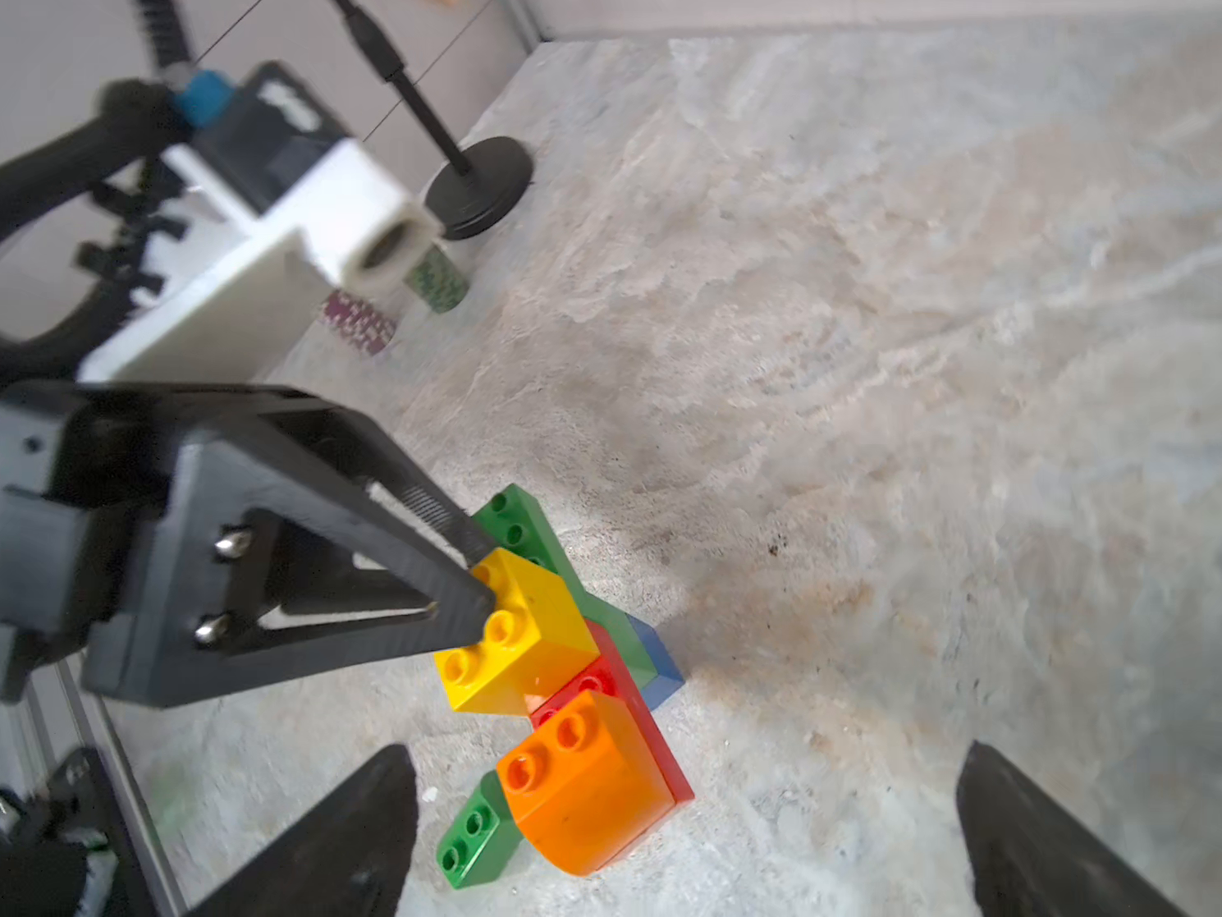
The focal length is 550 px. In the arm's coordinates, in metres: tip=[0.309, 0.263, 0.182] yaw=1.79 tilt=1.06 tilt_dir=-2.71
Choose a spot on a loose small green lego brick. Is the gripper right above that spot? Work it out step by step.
Loose small green lego brick: pixel (473, 837)
Going straight down, the gripper lands at: (824, 805)
Error right in the picture: about -0.152 m
Error up in the picture: about -0.013 m
Picture right, in the arm's axes = (cos(yaw), sin(yaw)) = (cos(1.79), sin(1.79)) = (-0.217, 0.976)
Picture up, in the arm's axes = (-sin(yaw), cos(yaw)) = (-0.976, -0.217)
Move = error right * picture right + error up * picture up = -0.152 * (-0.217, 0.976) + (-0.013) * (-0.976, -0.217) = (0.046, -0.146) m
Target = tip + move = (0.309, 0.263) + (0.046, -0.146) = (0.355, 0.117) m
Length of the move = sqrt(0.046^2 + (-0.146)^2) = 0.153 m
Lined up (within 0.02 m)? 0.153 >= 0.02, so no
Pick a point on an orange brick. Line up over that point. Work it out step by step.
Orange brick: pixel (589, 777)
Going straight down, the gripper lands at: (824, 805)
Error right in the picture: about -0.043 m
Error up in the picture: about 0.002 m
Picture right, in the arm's axes = (cos(yaw), sin(yaw)) = (cos(1.79), sin(1.79)) = (-0.217, 0.976)
Picture up, in the arm's axes = (-sin(yaw), cos(yaw)) = (-0.976, -0.217)
Move = error right * picture right + error up * picture up = -0.043 * (-0.217, 0.976) + 0.002 * (-0.976, -0.217) = (0.007, -0.042) m
Target = tip + move = (0.309, 0.263) + (0.007, -0.042) = (0.316, 0.221) m
Length of the move = sqrt(0.007^2 + (-0.042)^2) = 0.043 m
Lined up to begin with (within 0.02 m)? 0.043 >= 0.02, so no
